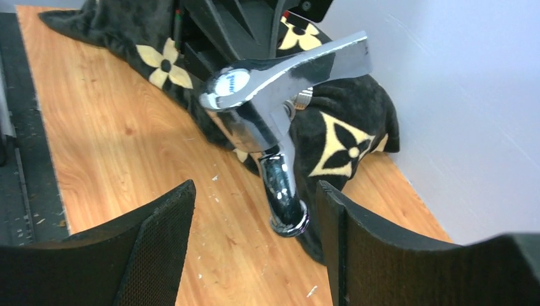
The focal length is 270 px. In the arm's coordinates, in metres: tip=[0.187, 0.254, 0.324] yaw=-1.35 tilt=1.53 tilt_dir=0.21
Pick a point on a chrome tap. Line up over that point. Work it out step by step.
Chrome tap: at (252, 98)
Where the gripper would land: (256, 187)
Error right in the picture ≈ -0.025 m
Error up in the picture ≈ 0.000 m
Picture right, in the arm's axes = (cos(yaw), sin(yaw)) = (cos(-1.35), sin(-1.35)) = (0.219, -0.976)
Picture up, in the arm's axes = (-sin(yaw), cos(yaw)) = (0.976, 0.219)
Move = error right * picture right + error up * picture up = -0.025 * (0.219, -0.976) + 0.000 * (0.976, 0.219) = (-0.005, 0.024) m
Target = tip + move = (0.187, 0.254) + (-0.005, 0.024) = (0.182, 0.278) m
Length of the move = sqrt((-0.005)^2 + 0.024^2) = 0.025 m
Lined up to begin with (within 0.02 m)? 0.025 >= 0.02, so no
